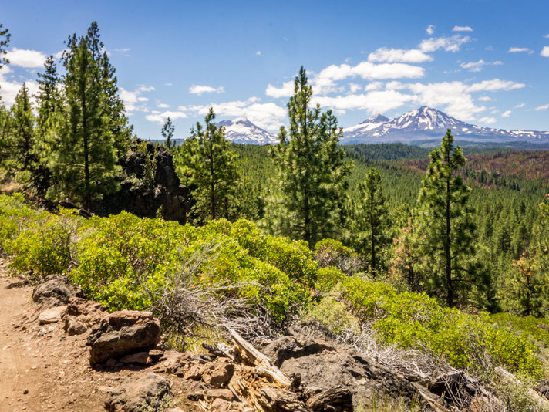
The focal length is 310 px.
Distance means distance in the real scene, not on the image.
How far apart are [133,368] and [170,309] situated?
3.76 feet

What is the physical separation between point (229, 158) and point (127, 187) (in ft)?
25.9

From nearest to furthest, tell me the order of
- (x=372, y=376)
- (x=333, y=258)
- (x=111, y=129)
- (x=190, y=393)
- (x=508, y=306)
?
(x=190, y=393) → (x=372, y=376) → (x=333, y=258) → (x=111, y=129) → (x=508, y=306)

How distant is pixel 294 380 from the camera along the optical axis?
3.92 metres

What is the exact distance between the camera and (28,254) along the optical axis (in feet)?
24.6

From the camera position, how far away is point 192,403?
3.56 m

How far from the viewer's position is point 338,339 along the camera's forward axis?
601 centimetres

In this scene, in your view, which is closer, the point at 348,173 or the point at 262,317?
the point at 262,317

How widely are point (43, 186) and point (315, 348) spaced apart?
2587 centimetres

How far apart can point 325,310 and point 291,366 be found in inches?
101

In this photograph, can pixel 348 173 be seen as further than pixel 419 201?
Yes

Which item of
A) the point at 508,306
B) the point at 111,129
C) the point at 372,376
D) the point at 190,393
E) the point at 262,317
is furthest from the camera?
the point at 508,306

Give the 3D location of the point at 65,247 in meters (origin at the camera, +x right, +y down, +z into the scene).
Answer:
(-5.49, 1.08, 8.18)

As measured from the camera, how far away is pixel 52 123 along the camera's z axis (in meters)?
19.7

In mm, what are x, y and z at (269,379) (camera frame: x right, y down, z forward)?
(-66, 2230, 4054)

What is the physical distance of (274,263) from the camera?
909cm

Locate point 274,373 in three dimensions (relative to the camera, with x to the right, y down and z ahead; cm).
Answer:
(0, 216, 406)

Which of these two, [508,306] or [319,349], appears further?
[508,306]

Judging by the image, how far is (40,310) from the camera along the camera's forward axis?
6.07 metres

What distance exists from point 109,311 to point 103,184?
1705cm

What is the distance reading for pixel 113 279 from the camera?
20.8 ft

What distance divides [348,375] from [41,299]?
6.22 metres

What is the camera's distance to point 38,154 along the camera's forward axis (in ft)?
73.8
